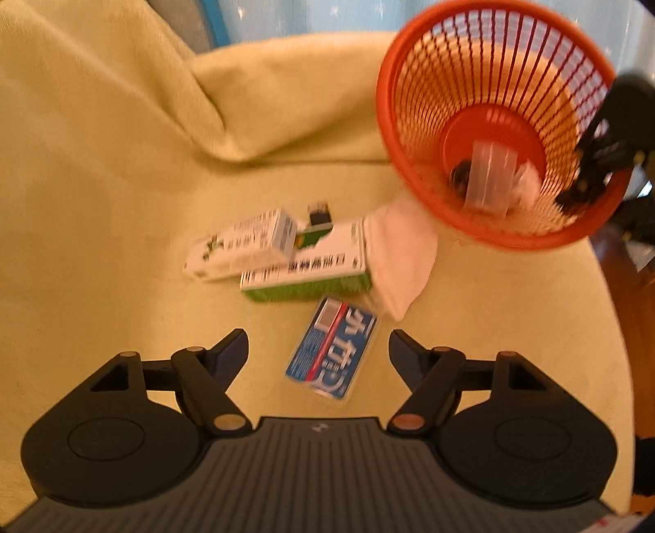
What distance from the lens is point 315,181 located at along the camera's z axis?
385 mm

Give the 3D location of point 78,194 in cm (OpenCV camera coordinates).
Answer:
(-19.9, -5.9, 18.5)

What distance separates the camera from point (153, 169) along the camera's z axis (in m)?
0.290

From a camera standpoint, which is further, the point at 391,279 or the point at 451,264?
the point at 451,264

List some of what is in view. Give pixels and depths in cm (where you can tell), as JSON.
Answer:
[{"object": "green-and-white box", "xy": [303, 272], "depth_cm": 25.1}, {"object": "blue flat packet", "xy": [334, 349], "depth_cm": 22.9}, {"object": "white cloth", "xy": [403, 262], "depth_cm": 24.9}, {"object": "basket", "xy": [414, 172]}, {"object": "smaller white box", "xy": [242, 242], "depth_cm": 25.5}, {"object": "light blue curtain", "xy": [286, 16], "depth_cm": 33.2}]

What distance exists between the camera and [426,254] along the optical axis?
0.264 metres

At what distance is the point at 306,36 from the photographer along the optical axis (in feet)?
0.932

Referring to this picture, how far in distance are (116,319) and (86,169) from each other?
0.137 m

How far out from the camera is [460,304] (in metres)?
0.276

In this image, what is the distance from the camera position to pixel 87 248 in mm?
201

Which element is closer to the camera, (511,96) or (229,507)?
(229,507)

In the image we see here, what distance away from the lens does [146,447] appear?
4.8 cm

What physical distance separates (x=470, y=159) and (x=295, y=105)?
8.37 inches

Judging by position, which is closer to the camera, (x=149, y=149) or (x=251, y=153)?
(x=149, y=149)

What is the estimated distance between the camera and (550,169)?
0.270m

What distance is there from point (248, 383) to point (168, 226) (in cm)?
20.5

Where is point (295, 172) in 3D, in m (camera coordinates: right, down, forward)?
(-0.037, -0.127, 0.398)

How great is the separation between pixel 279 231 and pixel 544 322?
281mm
